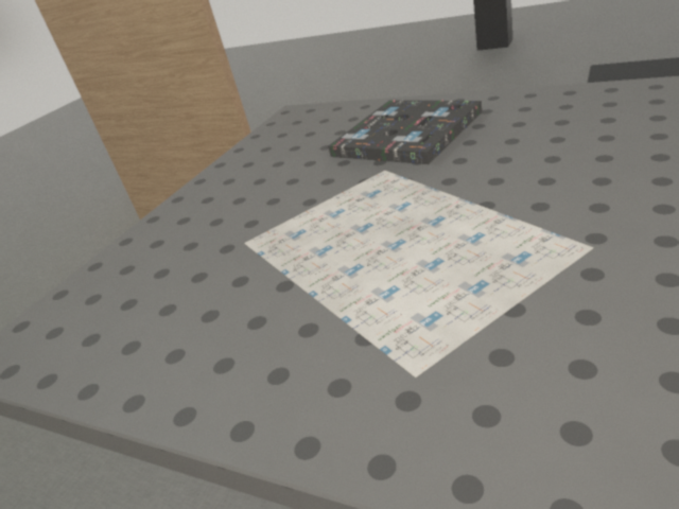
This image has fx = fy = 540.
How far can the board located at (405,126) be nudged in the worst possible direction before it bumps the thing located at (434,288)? about 2.5 cm
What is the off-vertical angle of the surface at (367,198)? about 90 degrees
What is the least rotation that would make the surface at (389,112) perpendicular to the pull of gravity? about 1 degree
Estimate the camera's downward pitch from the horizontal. about 32 degrees
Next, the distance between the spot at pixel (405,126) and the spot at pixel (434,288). about 35.7 cm
